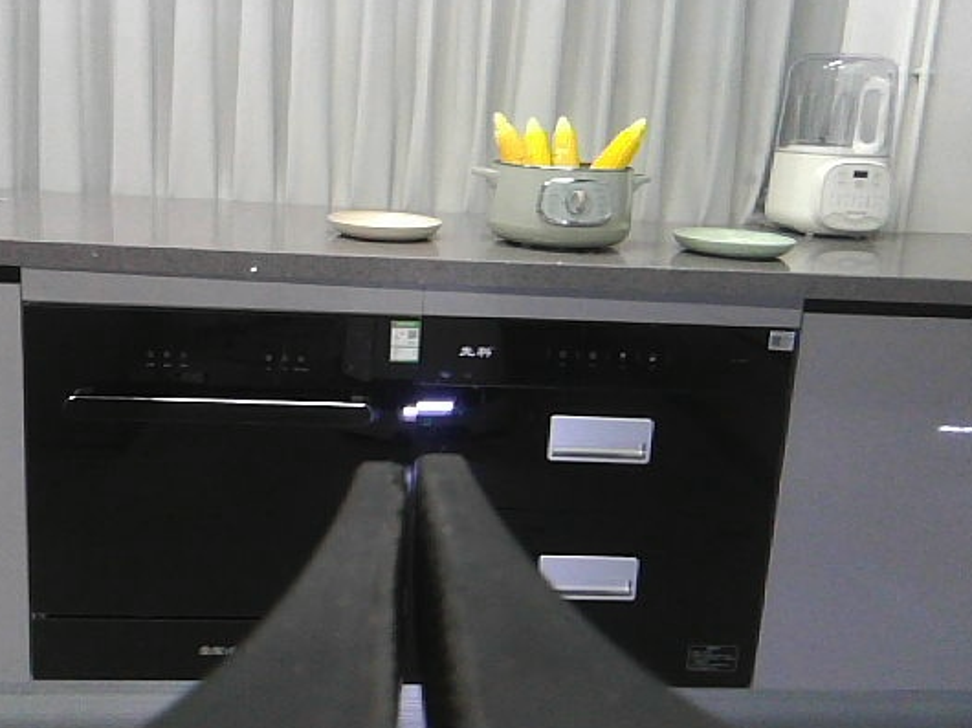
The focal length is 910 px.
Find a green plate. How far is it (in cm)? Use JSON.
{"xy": [734, 242], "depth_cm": 148.3}
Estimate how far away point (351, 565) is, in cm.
8.9
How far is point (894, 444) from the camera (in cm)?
144.9
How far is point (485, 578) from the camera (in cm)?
8.6
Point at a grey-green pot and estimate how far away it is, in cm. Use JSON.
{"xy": [558, 208], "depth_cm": 142.2}
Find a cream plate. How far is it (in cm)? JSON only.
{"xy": [384, 226], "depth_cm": 156.2}
